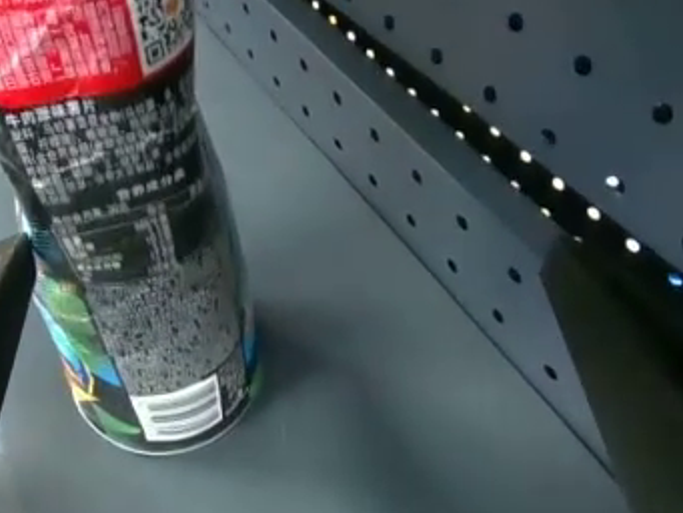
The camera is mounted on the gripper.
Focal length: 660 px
[request] Between the surface at (x=603, y=377) and the surface at (x=505, y=63), how far is it?
[reply] ~0.131 m
[request] Could you figure out which of the surface at (x=603, y=377) and the surface at (x=435, y=151) is farther away?
[reply] Probably the surface at (x=435, y=151).
[request] When you look at this photo, can you tell me which of the two, the surface at (x=505, y=63) or the surface at (x=137, y=43), is positioned farther away from the camera that took it?
[reply] Probably the surface at (x=505, y=63).
